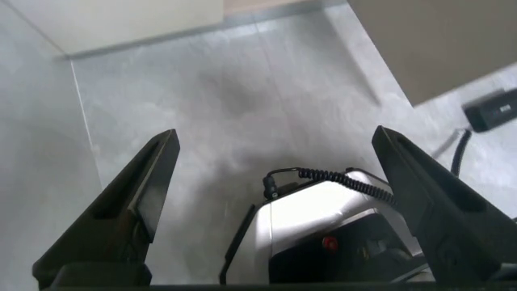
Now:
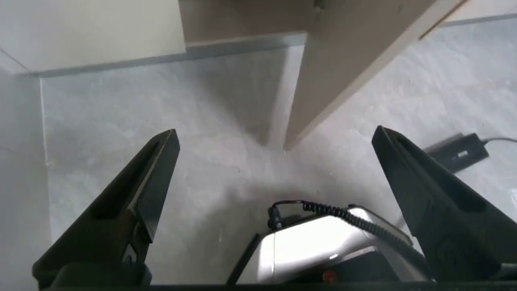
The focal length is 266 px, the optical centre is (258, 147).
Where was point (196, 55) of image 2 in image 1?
[232, 23]
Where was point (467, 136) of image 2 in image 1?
[509, 91]
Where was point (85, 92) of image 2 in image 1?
[118, 73]
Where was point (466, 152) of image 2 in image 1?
[509, 106]
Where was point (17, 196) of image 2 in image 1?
[73, 185]
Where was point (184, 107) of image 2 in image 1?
[221, 81]
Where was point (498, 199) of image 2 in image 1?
out of view
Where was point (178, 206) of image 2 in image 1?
[225, 183]
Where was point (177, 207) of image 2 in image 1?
[224, 184]
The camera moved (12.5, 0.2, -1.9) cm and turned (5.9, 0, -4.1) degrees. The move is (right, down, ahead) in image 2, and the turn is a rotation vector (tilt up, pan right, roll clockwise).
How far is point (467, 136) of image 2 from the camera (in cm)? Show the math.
Same point in image 1: (509, 91)
Lens distortion: small
Without the rotation = (509, 91) rotated by (-5.9, 0, 4.1) degrees = (508, 137)
Disparity in x = 508 - 467 = 41 px
Pixels from centre = 508 - 258 = 250 px
Depth = (focal length × move right - pixels from centre × move ahead) / disparity = (266 × 12.5 - 250 × (-1.9)) / 41 = (3325 - (-475)) / 41 = 3800 / 41 = 92.7 cm
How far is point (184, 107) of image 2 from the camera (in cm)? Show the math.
Same point in image 1: (221, 81)
Lens distortion: small
Without the rotation = (221, 81) rotated by (-5.9, 0, 4.1) degrees = (225, 107)
Disparity in x = 225 - 184 = 41 px
Pixels from centre = 225 - 258 = -33 px
Depth = (focal length × move right - pixels from centre × move ahead) / disparity = (266 × 12.5 - (-33) × (-1.9)) / 41 = (3325 - 62.7) / 41 = 3262.3 / 41 = 79.6 cm
